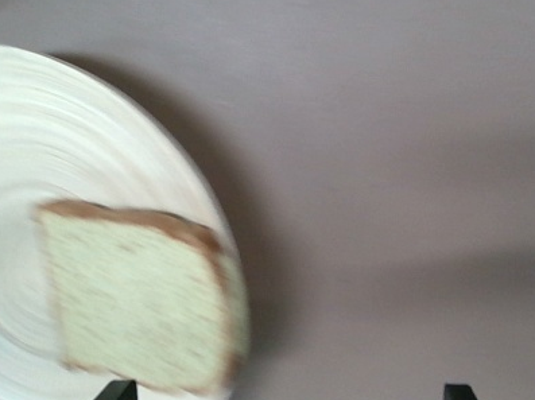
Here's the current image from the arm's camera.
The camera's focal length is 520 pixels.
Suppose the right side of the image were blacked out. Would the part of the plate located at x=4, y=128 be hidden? No.
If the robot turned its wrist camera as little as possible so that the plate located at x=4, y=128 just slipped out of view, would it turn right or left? Right.
